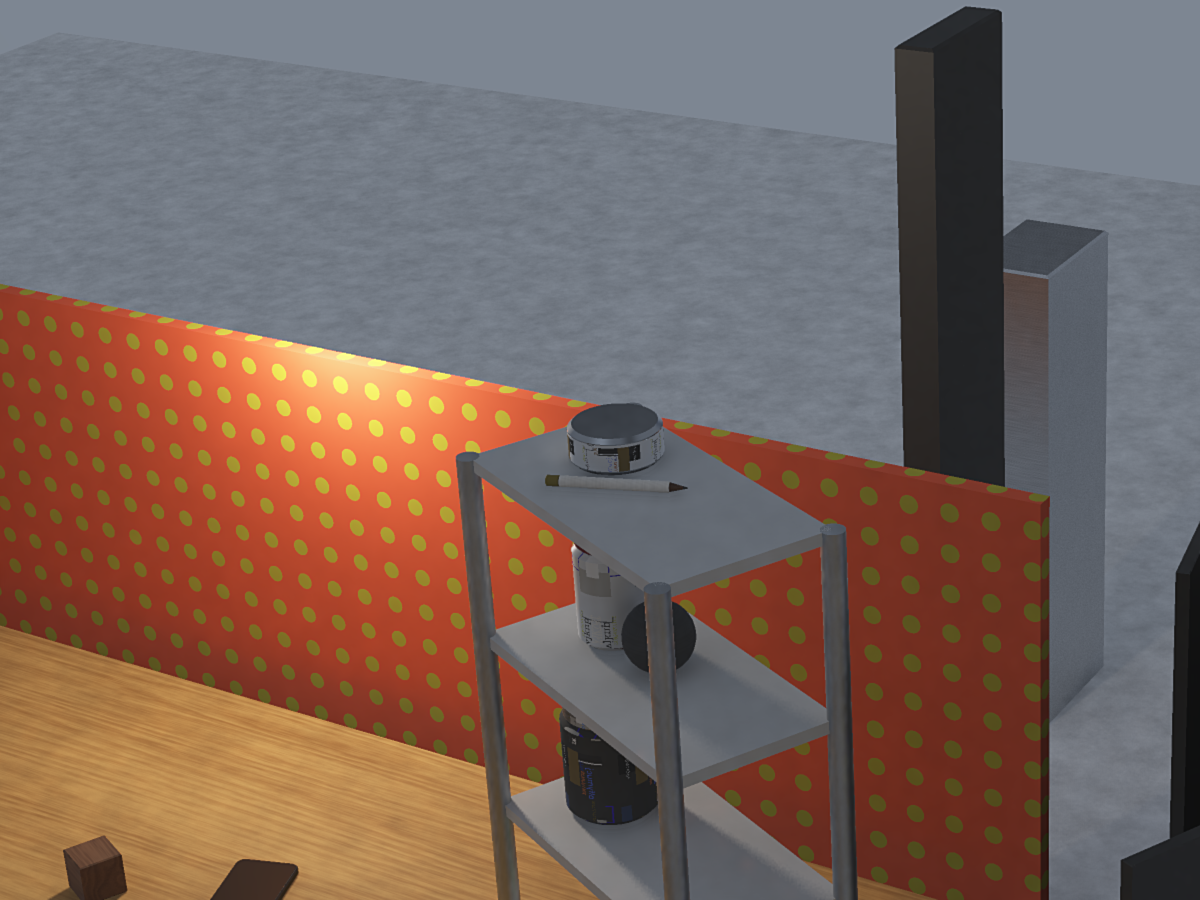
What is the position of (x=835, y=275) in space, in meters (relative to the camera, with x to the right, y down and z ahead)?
(0.547, -0.405, 6.403)

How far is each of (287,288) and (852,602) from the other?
3.972m

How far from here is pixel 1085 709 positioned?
14.874ft

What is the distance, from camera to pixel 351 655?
3196 millimetres

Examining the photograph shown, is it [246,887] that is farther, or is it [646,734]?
[246,887]

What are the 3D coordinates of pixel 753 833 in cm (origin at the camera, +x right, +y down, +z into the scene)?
(14.1, 35.3, 253.6)

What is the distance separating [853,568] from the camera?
273.9 centimetres

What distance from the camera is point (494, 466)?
2.445 meters

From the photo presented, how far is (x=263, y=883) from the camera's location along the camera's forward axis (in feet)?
9.348

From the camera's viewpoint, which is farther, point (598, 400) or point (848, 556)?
point (598, 400)

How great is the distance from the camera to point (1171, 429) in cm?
550.7

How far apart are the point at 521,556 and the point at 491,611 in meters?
0.459

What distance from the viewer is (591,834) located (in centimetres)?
255.2

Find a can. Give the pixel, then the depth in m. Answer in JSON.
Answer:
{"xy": [615, 439], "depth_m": 2.397}

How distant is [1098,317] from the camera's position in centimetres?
436.0

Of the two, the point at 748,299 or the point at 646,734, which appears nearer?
the point at 646,734

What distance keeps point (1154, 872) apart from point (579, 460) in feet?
1.986

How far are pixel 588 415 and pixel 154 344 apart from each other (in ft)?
2.931
